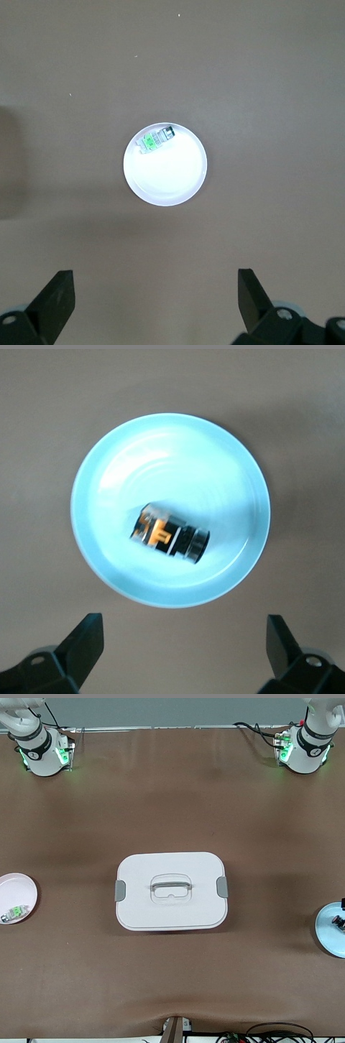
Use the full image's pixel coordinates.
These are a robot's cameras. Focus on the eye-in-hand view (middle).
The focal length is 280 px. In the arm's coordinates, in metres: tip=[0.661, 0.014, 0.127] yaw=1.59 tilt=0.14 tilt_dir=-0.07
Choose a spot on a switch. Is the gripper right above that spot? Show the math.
Switch: pixel (169, 535)
Spot straight below the gripper: (193, 559)
Offset right in the image ≈ -0.018 m
Offset up in the image ≈ 0.034 m
Image right, in the arm's axes = (cos(yaw), sin(yaw)) = (cos(1.59), sin(1.59)) = (-0.019, 1.000)
Image up, in the arm's axes = (-sin(yaw), cos(yaw)) = (-1.000, -0.019)
Move = offset right × image right + offset up × image up = -0.018 × (-0.019, 1.000) + 0.034 × (-1.000, -0.019) = (-0.034, -0.019) m
Target = tip + move = (0.661, 0.014) + (-0.034, -0.019) = (0.627, -0.005) m
Length of the move = √((-0.034)² + (-0.019)²) = 0.039 m
Lined up (within 0.02 m)? 0.039 ≥ 0.02, so no
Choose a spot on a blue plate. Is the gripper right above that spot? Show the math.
Blue plate: pixel (106, 470)
Spot straight below the gripper: (193, 559)
Offset right in the image ≈ -0.077 m
Offset up in the image ≈ 0.091 m
Image right, in the arm's axes = (cos(yaw), sin(yaw)) = (cos(1.59), sin(1.59)) = (-0.019, 1.000)
Image up, in the arm's axes = (-sin(yaw), cos(yaw)) = (-1.000, -0.019)
Move = offset right × image right + offset up × image up = -0.077 × (-0.019, 1.000) + 0.091 × (-1.000, -0.019) = (-0.090, -0.079) m
Target = tip + move = (0.661, 0.014) + (-0.090, -0.079) = (0.571, -0.065) m
Length of the move = √((-0.090)² + (-0.079)²) = 0.120 m
Lined up (within 0.02 m)? 0.120 ≥ 0.02, so no
